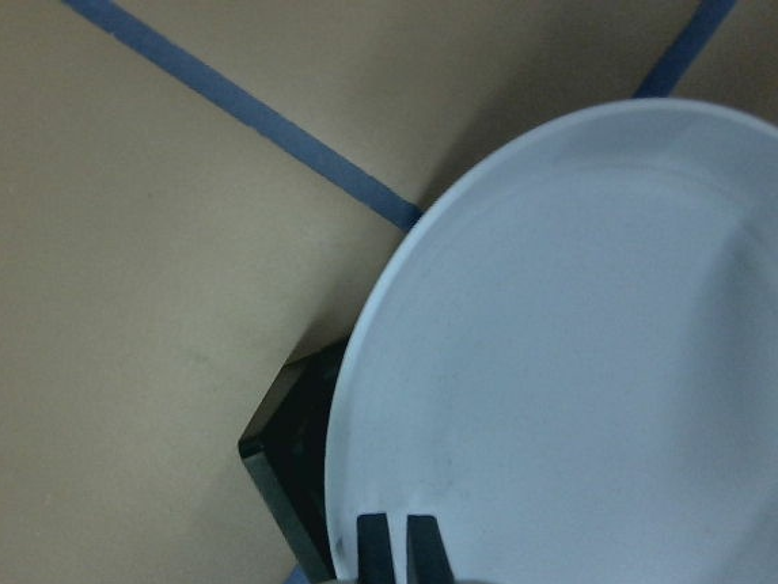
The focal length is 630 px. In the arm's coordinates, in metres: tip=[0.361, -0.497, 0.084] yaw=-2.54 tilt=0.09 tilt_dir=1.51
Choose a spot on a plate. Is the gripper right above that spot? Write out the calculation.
Plate: at (558, 379)
Going straight down, the gripper lands at: (395, 514)
Gap right in the picture ≈ 0.050 m
Gap up in the picture ≈ 0.034 m
Picture right, in the arm's axes = (cos(yaw), sin(yaw)) = (cos(-2.54), sin(-2.54)) = (-0.824, -0.566)
Picture up, in the arm's axes = (-sin(yaw), cos(yaw)) = (0.566, -0.824)
Move = gap right × picture right + gap up × picture up = 0.050 × (-0.824, -0.566) + 0.034 × (0.566, -0.824) = (-0.022, -0.056) m
Target = tip + move = (0.361, -0.497) + (-0.022, -0.056) = (0.339, -0.553) m
Distance to move = √((-0.022)² + (-0.056)²) = 0.060 m
Lined up (within 0.02 m)? 0.060 ≥ 0.02, so no
